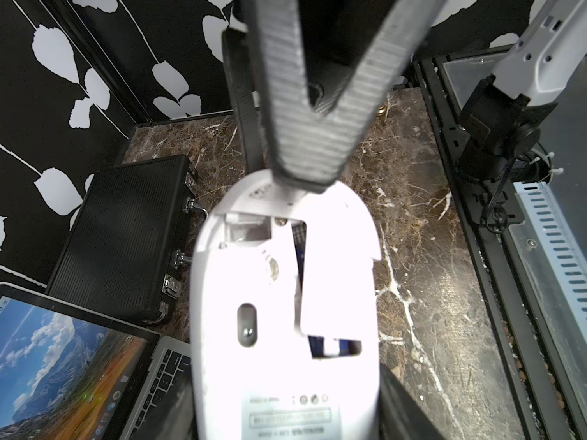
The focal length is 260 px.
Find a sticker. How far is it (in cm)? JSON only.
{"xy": [292, 424], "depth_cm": 7.3}
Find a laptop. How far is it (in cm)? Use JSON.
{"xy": [45, 382], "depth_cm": 29.9}
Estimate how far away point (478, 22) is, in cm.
54.9
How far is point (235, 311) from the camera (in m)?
0.076
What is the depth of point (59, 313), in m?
0.308
